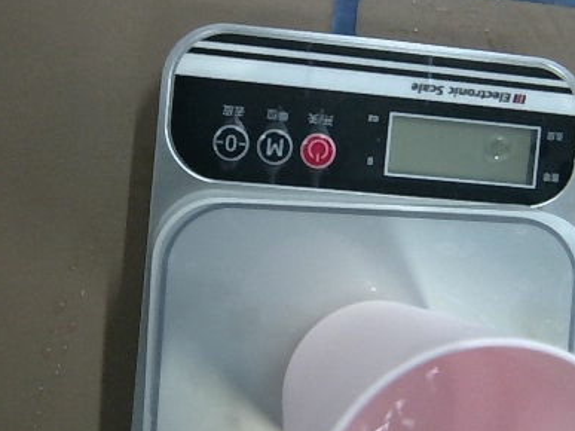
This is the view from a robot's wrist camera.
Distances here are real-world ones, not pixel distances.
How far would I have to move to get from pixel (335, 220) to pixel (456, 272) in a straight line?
4.4 cm
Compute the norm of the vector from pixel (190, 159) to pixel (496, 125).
10.5 cm
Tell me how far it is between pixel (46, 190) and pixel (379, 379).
13.6 cm
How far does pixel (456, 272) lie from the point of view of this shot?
22.8 cm
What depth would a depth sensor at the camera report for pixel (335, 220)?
22.1 cm
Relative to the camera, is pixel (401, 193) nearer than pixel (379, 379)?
no
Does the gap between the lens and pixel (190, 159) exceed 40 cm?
no
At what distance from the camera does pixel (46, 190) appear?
23.6 cm
